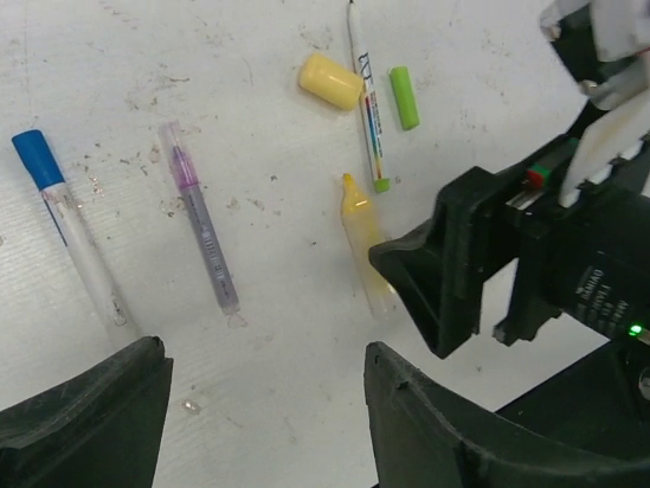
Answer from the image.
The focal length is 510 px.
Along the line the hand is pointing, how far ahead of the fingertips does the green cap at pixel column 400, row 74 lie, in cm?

26.3 cm

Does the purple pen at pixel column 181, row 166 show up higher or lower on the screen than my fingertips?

Higher

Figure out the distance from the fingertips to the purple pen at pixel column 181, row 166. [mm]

187 mm

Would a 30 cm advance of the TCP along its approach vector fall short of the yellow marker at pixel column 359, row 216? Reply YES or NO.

NO

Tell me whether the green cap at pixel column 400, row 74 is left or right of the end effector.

Right

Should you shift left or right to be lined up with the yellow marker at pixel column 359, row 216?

Right

